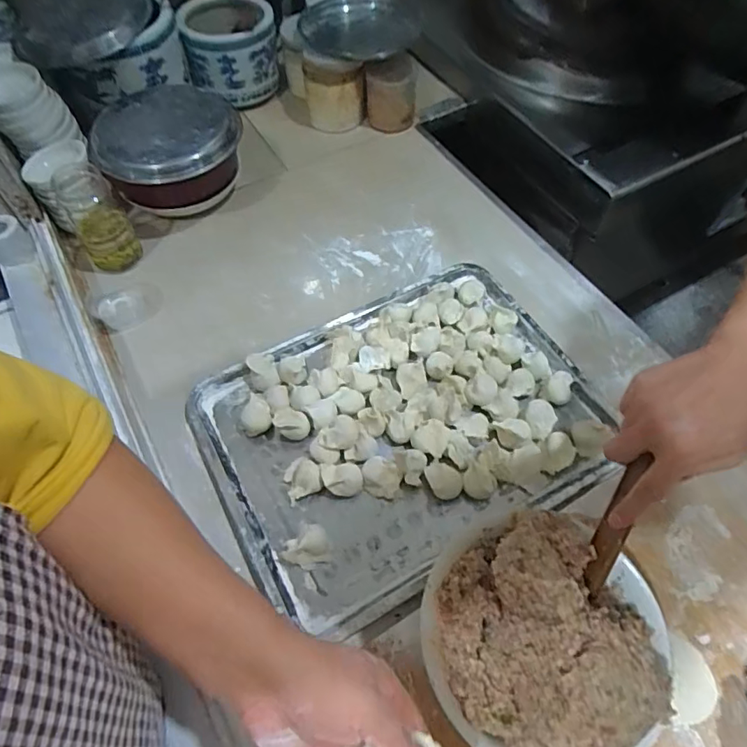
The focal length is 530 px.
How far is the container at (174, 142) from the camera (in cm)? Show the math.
Edge pixels: (87, 138), (241, 138)
True span ≈ 21.9 cm
Span in pixels = 241 − 87 = 154 px
Distance from the camera = focal length × true span ÷ span in pixels = 530 × 21.9 ÷ 154 = 75.4 cm
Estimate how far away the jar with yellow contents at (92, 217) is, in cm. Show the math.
Edge pixels: (69, 164), (126, 270)
True span ≈ 15.8 cm
Span in pixels = √((126 − 69)² + (270 − 164)²) = 120 px
Distance from the camera = focal length × true span ÷ span in pixels = 530 × 15.8 ÷ 120 = 69.8 cm
